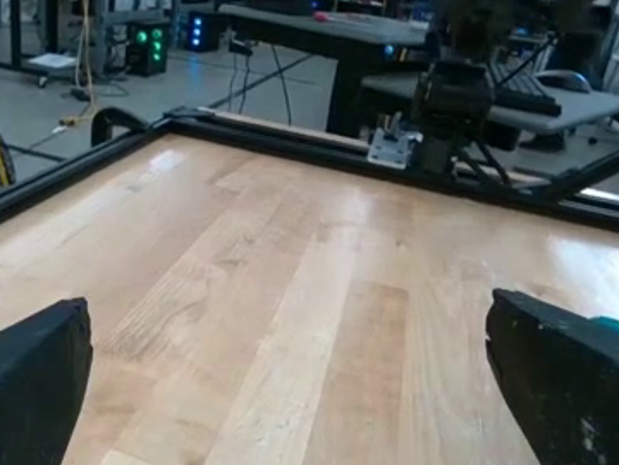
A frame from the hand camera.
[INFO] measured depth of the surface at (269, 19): 121 cm
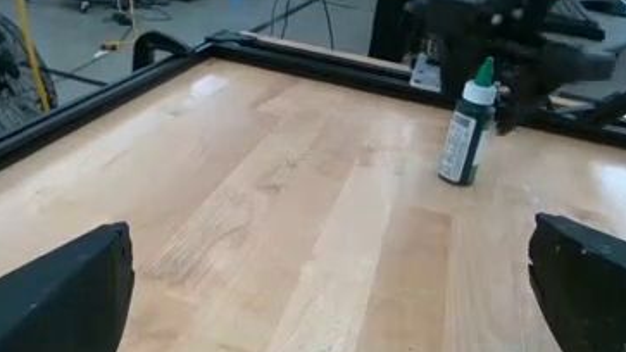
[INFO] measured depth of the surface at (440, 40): 51 cm
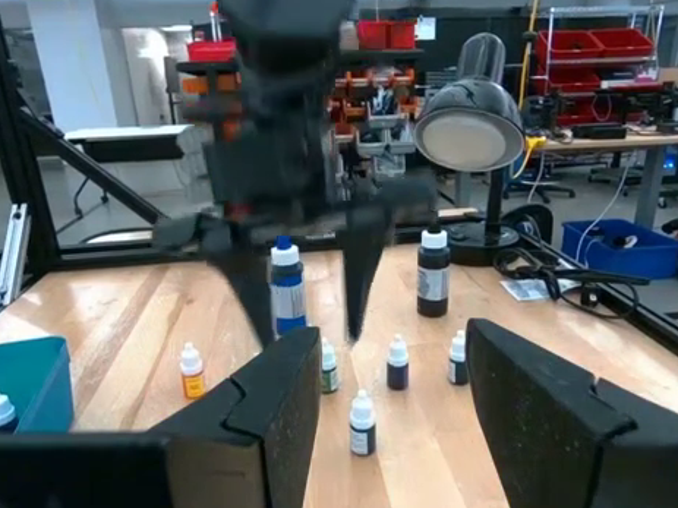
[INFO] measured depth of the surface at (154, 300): 62 cm
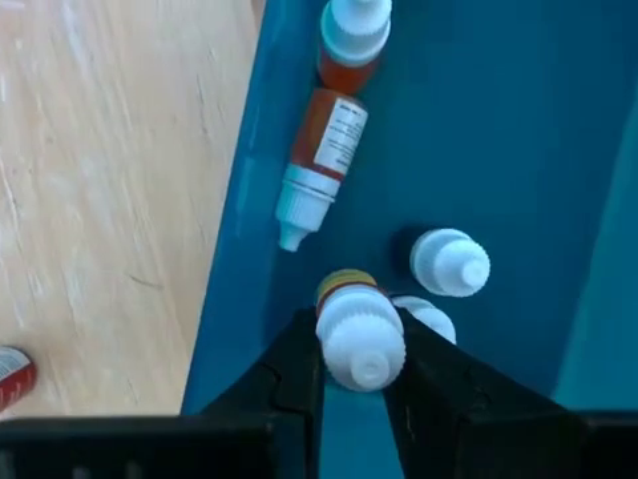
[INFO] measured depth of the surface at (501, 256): 15 cm
